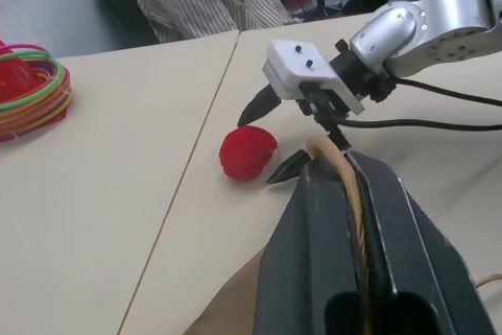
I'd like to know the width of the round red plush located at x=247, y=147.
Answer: Somewhere near 5.1 centimeters.
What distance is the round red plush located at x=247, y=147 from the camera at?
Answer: 41.4 centimeters.
